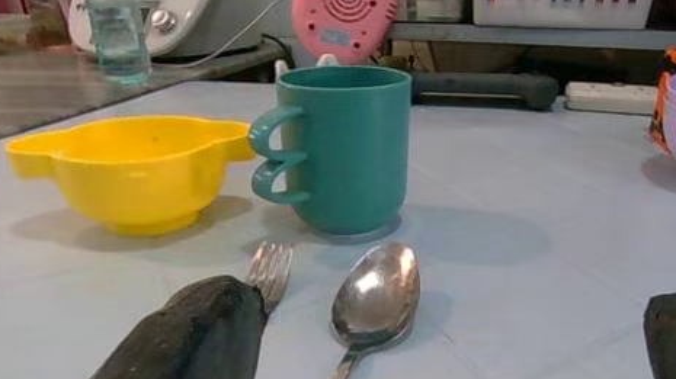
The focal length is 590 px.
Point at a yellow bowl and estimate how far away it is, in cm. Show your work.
Location: (140, 174)
Edge pixels: (18, 175), (223, 175)
Size in the image = 223 - 18 = 205 px
Actual size ≈ 11.7 cm
Depth = focal length × actual size / size in the image = 590 × 11.7 / 205 = 33.7 cm
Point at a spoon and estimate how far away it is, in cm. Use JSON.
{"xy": [375, 304], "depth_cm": 25.4}
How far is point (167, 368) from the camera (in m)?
0.067
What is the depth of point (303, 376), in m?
0.239
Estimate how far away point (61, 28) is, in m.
1.127
